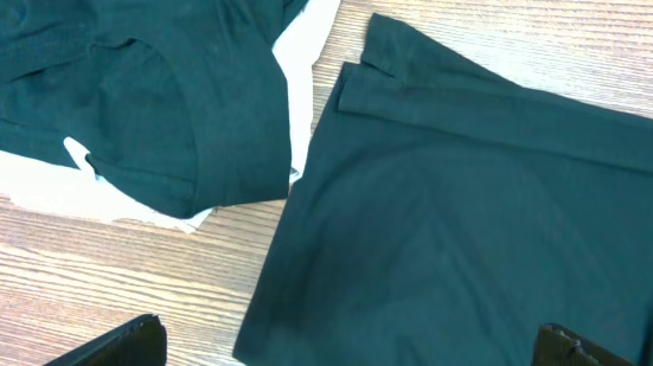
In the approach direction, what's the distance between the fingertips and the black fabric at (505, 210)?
25.8 cm.
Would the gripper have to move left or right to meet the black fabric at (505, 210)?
Right.
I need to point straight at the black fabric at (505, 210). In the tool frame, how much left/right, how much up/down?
Right 14.8 cm, then down 9.9 cm.
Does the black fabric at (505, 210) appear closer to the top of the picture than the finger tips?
Yes.
